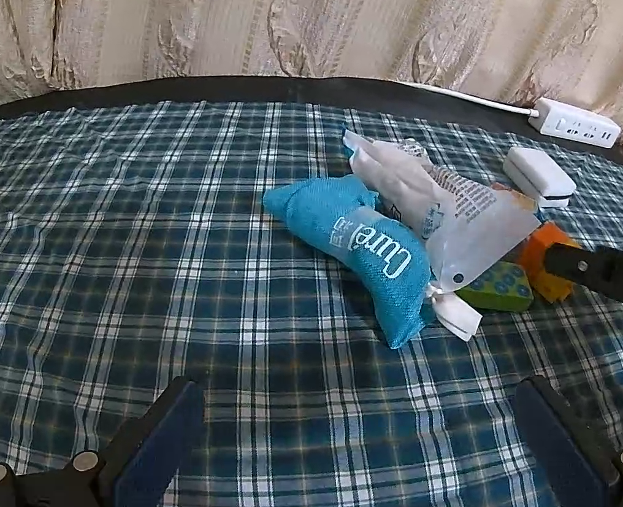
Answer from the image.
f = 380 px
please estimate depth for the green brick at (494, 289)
7.7 inches
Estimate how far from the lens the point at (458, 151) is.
13.3 inches
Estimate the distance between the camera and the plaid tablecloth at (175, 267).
8.1 inches
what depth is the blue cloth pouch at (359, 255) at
6.9 inches
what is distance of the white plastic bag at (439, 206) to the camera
7.3 inches
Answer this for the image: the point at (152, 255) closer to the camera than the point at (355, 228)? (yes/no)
No
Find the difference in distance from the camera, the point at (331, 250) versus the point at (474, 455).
1.9 inches
